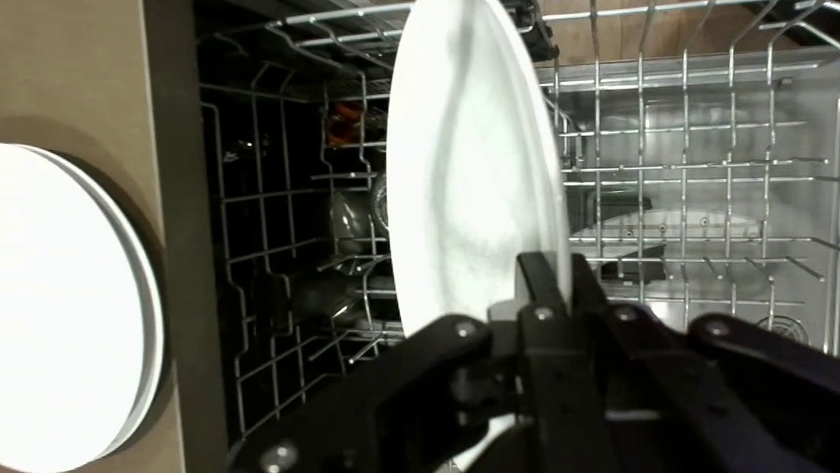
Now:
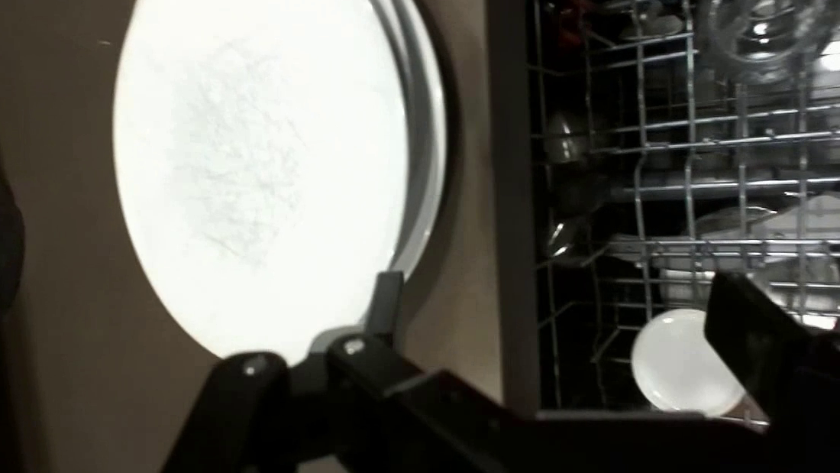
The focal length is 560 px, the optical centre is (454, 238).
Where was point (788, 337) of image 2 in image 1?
on the gripper
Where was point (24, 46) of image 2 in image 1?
out of view
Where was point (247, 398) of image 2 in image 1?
on the gripper
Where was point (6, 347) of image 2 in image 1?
out of view
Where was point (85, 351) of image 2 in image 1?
out of view
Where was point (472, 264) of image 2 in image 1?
[163, 419]
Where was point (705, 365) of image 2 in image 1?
hidden
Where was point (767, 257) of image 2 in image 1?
hidden
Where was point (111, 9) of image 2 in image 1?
out of view
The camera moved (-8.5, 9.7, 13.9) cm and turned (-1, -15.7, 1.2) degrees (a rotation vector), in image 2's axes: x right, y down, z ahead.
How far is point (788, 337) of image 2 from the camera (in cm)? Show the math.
Match in image 1: it moves with the camera, so can't triangulate
Depth by eye ~ 12.6 cm
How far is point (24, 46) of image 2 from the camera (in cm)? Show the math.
Match in image 1: out of view, so can't triangulate
Depth by eye ~ 45.2 cm
